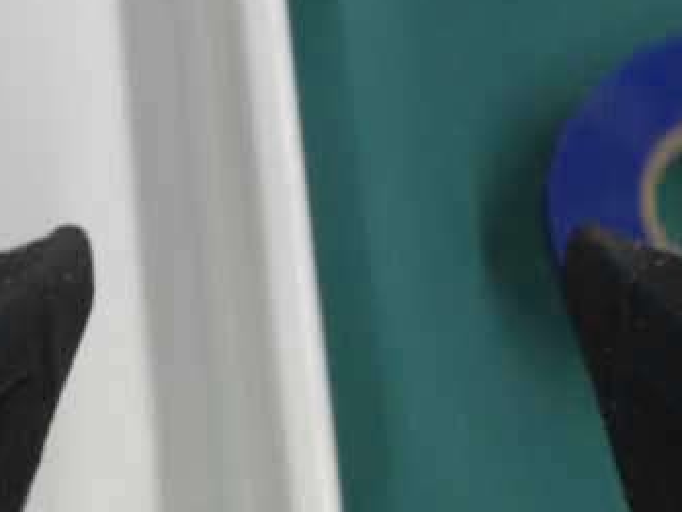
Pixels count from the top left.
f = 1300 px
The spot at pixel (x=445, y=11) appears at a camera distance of 29.9 cm.
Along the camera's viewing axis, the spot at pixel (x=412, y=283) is 29.1 cm out.
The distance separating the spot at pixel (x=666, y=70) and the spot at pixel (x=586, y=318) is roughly 13.5 cm.
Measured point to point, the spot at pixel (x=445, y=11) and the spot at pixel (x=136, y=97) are 7.4 cm apart.
